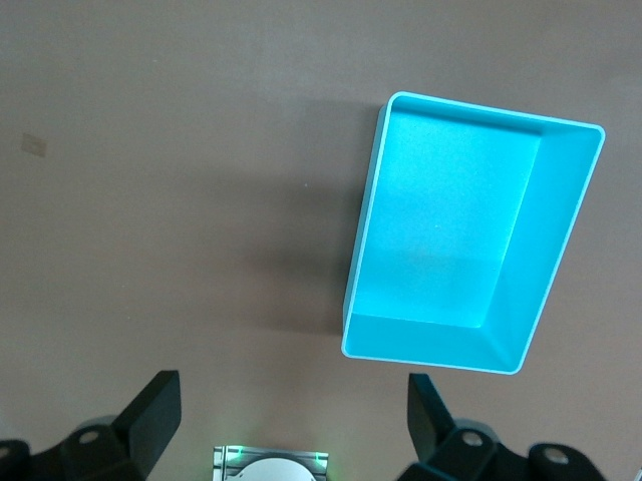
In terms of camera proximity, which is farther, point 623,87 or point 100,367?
point 100,367

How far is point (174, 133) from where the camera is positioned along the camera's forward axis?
0.494 metres

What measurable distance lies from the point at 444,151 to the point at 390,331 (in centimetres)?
26.0

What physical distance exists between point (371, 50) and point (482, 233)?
0.289 m

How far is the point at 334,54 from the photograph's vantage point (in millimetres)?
472

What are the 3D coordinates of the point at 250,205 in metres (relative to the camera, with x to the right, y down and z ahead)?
(-0.099, -0.049, 0.527)

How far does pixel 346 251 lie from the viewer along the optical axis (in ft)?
1.813

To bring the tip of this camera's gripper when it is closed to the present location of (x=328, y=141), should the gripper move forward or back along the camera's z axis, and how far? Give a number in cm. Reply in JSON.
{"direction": "forward", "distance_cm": 34.0}

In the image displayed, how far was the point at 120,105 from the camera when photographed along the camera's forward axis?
18.95 inches

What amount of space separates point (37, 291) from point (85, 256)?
96 mm

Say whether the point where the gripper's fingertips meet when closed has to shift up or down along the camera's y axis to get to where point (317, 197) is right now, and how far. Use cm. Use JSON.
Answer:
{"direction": "up", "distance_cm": 12.0}

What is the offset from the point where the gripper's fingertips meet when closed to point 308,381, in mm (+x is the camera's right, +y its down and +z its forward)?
(-13, 164, 458)

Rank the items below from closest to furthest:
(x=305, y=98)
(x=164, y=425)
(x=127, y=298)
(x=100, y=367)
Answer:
(x=164, y=425) → (x=305, y=98) → (x=127, y=298) → (x=100, y=367)

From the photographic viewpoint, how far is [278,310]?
579 mm

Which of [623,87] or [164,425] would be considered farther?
[623,87]

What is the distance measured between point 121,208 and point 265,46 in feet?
0.934

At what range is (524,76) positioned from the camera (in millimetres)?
486

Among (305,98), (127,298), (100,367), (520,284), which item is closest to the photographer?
(305,98)

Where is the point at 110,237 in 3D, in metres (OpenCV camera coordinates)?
(-0.295, -0.006, 0.535)

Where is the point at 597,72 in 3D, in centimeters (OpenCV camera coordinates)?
(34.7, -21.5, 48.7)

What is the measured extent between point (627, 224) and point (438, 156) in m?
0.301

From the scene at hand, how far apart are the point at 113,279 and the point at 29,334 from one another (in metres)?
0.167

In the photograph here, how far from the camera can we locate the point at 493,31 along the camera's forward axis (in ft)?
1.538

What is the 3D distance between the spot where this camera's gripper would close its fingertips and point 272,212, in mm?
385

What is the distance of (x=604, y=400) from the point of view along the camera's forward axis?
0.654m

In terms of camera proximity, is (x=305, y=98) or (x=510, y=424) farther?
(x=510, y=424)

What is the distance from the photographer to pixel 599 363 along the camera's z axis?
630 millimetres
